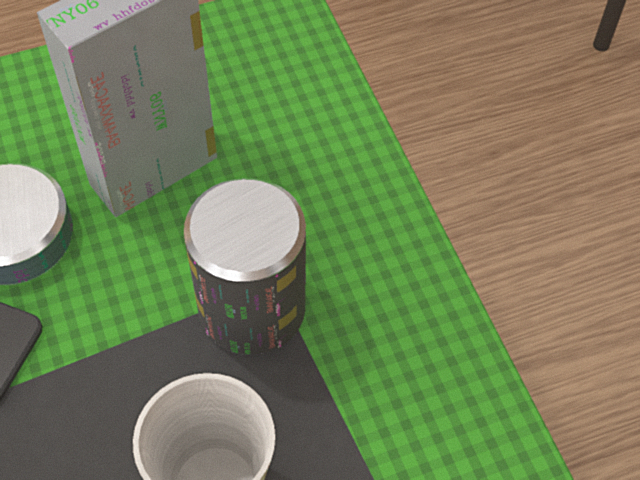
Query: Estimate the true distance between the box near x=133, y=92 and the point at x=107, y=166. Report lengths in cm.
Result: Close to 6.4 centimetres.
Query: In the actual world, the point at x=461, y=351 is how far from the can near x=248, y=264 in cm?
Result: approx 17.8 centimetres
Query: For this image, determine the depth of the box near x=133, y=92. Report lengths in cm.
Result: 67.4 centimetres from the camera.
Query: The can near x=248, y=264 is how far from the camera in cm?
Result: The camera is 61.7 centimetres from the can near x=248, y=264.
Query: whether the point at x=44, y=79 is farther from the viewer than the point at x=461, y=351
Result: Yes.
